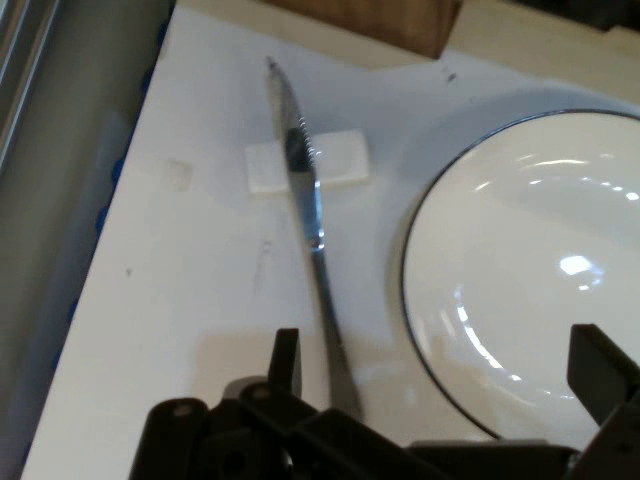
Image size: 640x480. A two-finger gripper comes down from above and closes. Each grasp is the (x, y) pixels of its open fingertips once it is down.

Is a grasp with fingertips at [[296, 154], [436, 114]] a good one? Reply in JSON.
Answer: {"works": false, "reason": "finger_hits_object"}

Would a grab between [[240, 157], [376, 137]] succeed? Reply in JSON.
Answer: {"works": true}

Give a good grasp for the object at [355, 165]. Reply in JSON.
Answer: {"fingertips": [[239, 173], [382, 164]]}

